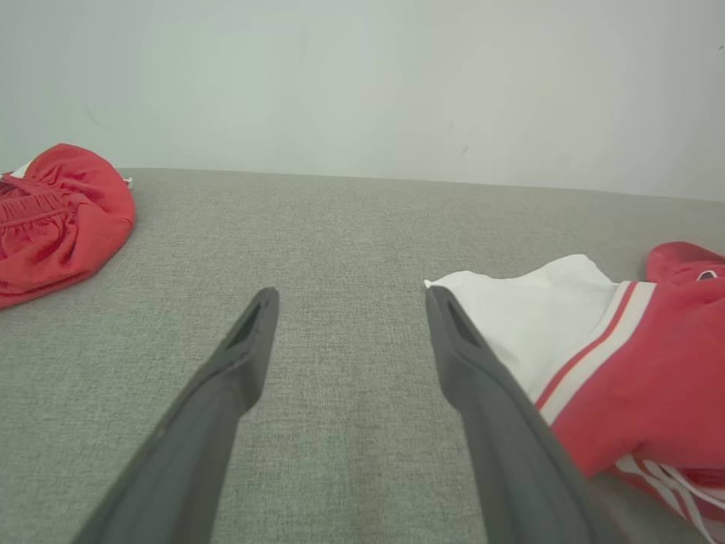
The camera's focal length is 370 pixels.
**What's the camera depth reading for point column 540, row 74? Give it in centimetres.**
Seen from the camera, point column 540, row 74 lies at a depth of 59.1 centimeters.

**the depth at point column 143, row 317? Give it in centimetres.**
Point column 143, row 317 is at a depth of 21.7 centimeters.

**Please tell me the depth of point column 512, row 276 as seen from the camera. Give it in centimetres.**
In camera coordinates, point column 512, row 276 has a depth of 28.4 centimeters.

